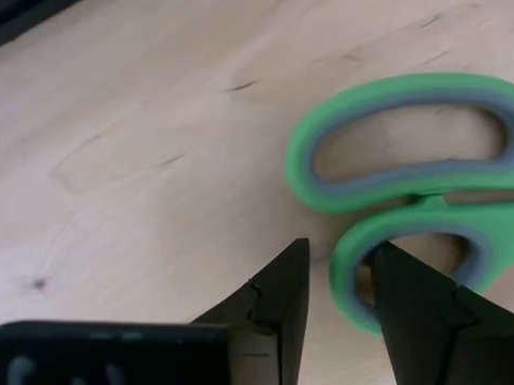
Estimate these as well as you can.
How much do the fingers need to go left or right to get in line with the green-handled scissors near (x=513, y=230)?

It's 51 mm to the right.

